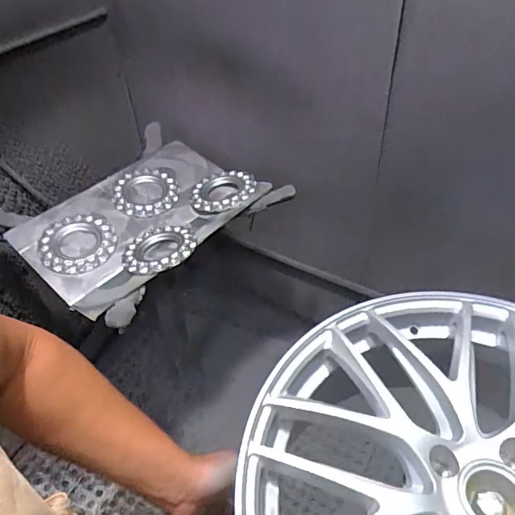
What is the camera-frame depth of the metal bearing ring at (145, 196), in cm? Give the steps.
Edge pixels: (112, 193), (178, 193)
Actual span across the view ≈ 16.4 cm
Apparent span = 178 - 112 = 66 px
Focal length ≈ 450 px
Depth = focal length · actual span / apparent span = 450 · 16.4 / 66 = 111.8 cm
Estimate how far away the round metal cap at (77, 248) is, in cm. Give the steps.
Edge pixels: (38, 244), (117, 244)
Actual span across the view ≈ 17.7 cm
Apparent span = 117 - 38 = 79 px
Depth = focal length · actual span / apparent span = 450 · 17.7 / 79 = 100.8 cm
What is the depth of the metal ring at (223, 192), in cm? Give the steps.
Edge pixels: (191, 205), (255, 179)
Actual span across the view ≈ 16.9 cm
Apparent span = √((255 - 191)² + (205 - 179)²) = 69 px
Depth = focal length · actual span / apparent span = 450 · 16.9 / 69 = 110.2 cm
